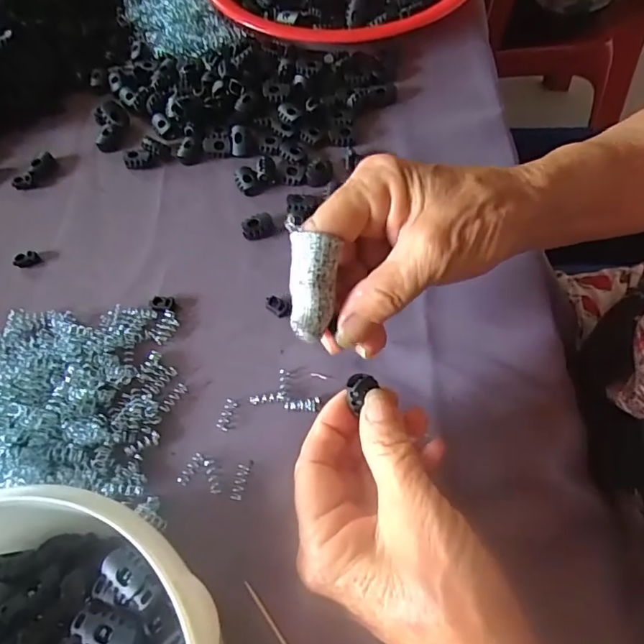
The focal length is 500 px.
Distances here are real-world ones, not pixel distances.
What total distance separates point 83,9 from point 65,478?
38.8cm

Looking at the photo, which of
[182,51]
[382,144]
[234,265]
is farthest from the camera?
[182,51]

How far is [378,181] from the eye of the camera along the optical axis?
8.61 inches

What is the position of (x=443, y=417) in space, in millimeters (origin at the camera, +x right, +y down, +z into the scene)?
(68, 53, 277)

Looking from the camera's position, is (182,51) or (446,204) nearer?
(446,204)

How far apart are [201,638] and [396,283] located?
0.506 feet

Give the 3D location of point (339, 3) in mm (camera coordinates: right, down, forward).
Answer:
(15, -277, 430)

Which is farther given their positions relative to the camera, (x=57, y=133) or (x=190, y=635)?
(x=57, y=133)

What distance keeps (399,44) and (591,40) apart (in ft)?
1.43

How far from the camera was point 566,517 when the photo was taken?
0.799ft

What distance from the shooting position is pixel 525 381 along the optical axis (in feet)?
0.94

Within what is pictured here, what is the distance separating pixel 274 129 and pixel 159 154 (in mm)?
90

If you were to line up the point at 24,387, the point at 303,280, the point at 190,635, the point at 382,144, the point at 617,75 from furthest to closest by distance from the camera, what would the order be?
the point at 617,75 > the point at 382,144 > the point at 24,387 > the point at 303,280 > the point at 190,635

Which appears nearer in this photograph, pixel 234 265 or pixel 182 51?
pixel 234 265

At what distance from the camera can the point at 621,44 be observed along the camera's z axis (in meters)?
0.69

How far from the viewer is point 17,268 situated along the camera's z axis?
340 mm

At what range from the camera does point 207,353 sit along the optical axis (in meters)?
0.31

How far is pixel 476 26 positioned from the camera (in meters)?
0.43

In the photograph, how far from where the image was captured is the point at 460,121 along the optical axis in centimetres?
38.6

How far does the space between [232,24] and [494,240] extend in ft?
1.09

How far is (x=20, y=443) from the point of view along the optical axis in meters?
0.27

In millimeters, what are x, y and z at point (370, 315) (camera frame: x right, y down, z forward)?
(21, -3, 219)

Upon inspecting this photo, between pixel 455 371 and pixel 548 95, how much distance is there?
1.01 meters
